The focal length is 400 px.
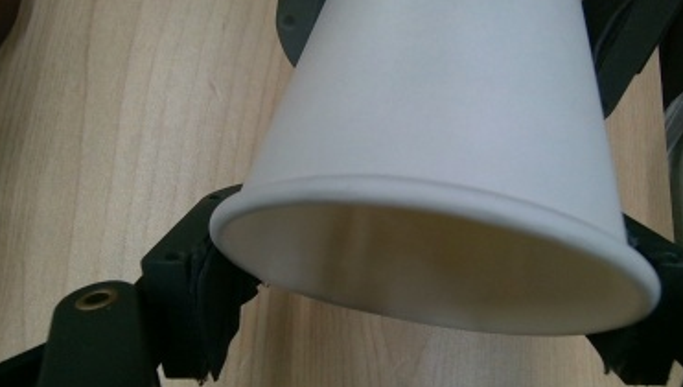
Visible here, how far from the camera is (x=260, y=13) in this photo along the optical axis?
16.2cm

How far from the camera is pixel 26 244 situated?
131 mm

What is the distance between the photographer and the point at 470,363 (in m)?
0.146

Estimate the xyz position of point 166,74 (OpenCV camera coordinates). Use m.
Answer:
(-0.064, -0.044, 0.151)

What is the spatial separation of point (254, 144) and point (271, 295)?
0.055 meters

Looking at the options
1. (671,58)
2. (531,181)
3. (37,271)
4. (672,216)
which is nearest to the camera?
(531,181)

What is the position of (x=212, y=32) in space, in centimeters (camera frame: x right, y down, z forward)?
(-4.9, -6.2, 15.7)

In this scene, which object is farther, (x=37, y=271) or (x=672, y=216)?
(x=672, y=216)

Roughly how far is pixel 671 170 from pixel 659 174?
28 millimetres

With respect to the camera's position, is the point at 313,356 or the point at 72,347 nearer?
the point at 72,347

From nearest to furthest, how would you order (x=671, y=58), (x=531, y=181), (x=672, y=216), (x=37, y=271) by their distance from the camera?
1. (x=531, y=181)
2. (x=37, y=271)
3. (x=672, y=216)
4. (x=671, y=58)

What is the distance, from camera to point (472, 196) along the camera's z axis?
4.7cm

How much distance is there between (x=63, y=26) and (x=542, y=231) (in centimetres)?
17.3

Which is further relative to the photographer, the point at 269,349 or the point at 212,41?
the point at 212,41

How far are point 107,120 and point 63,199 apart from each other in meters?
0.031

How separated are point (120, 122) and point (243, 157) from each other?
1.74 inches

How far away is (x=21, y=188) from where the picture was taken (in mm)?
135

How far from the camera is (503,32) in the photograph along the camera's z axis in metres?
0.064

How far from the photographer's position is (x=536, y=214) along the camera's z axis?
49mm

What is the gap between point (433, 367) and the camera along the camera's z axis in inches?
5.65

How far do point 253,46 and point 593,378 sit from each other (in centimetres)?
18.8

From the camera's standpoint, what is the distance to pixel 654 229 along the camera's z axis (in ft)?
0.569

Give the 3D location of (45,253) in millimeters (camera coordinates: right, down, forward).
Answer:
(-96, 20, 132)
